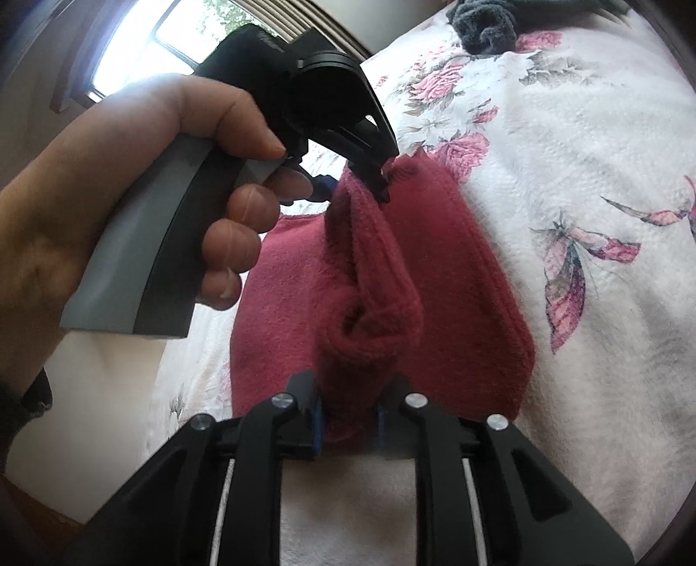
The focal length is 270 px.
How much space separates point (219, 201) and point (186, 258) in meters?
0.025

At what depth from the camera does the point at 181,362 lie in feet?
1.763

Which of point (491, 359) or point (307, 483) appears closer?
point (491, 359)

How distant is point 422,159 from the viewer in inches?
10.29

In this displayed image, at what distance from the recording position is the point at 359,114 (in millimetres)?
119

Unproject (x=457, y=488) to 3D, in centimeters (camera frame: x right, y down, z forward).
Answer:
(2.4, 4.5, 4.3)

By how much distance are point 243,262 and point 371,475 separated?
0.150 m

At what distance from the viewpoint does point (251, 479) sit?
45mm

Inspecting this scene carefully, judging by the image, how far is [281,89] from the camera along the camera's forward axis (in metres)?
0.090

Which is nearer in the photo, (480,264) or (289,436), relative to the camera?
(289,436)

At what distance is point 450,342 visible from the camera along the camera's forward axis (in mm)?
140

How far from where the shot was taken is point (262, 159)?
9.5cm

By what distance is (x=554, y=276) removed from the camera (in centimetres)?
12.3

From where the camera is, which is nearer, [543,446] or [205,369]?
[543,446]

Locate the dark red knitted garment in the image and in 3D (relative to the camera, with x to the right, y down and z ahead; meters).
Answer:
(456, 314), at (0.061, 0.016, 0.144)

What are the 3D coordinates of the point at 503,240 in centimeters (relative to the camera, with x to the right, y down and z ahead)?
(10.5, -3.2, 16.0)

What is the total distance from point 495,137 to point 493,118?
4.0 centimetres

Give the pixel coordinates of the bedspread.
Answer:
(587, 129)

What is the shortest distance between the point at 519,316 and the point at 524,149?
0.518ft
